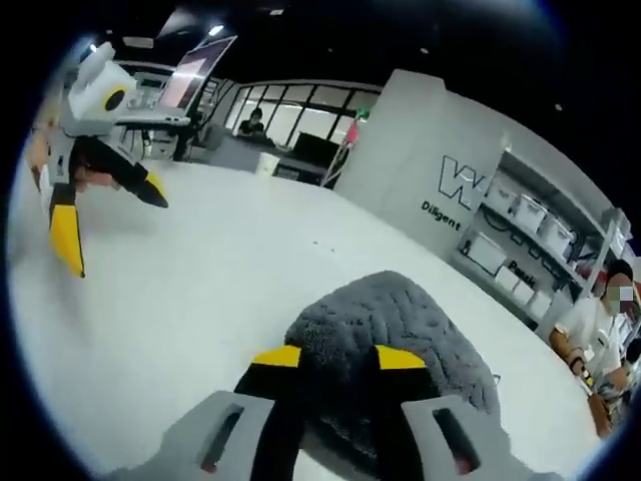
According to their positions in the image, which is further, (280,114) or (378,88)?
(280,114)

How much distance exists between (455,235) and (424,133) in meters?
1.292

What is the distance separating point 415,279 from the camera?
0.451 m

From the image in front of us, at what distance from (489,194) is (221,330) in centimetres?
216.2

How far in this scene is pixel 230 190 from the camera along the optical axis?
439 millimetres

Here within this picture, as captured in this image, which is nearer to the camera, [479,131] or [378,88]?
[479,131]

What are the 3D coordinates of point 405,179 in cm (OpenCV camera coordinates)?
(89.7, -84.8, 237.0)

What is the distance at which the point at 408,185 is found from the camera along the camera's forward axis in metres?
2.367

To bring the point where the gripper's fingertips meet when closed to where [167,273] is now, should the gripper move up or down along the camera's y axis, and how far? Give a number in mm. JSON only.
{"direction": "up", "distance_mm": 32}

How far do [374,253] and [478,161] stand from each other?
2350 millimetres

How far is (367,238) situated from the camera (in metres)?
0.570

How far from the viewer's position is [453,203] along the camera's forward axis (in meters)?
2.118

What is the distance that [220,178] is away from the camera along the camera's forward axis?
19.35 inches

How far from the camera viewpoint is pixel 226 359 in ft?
0.417

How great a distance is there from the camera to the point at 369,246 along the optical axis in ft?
1.702

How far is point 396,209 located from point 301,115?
2.969 m

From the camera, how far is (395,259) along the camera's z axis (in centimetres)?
52.1

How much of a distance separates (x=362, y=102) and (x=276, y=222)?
12.144 ft

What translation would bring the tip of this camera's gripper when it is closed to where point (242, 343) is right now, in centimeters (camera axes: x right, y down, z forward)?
(-8.1, 1.9, 1.9)

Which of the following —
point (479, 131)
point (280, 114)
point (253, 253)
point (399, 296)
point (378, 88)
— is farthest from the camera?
point (280, 114)

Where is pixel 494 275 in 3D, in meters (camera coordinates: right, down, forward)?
(1.590, 0.247, 1.612)

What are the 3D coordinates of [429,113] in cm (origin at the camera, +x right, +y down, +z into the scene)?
(122.1, -169.7, 203.9)

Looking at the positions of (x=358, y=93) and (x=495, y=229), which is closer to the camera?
(x=495, y=229)

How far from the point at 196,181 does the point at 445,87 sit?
299.8 centimetres

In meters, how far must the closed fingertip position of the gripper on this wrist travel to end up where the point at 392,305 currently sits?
0.038

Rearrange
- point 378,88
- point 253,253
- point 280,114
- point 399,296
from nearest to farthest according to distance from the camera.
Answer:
point 399,296
point 253,253
point 378,88
point 280,114

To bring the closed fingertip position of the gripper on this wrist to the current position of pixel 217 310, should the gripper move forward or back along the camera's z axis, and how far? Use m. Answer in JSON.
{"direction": "forward", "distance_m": 0.035}
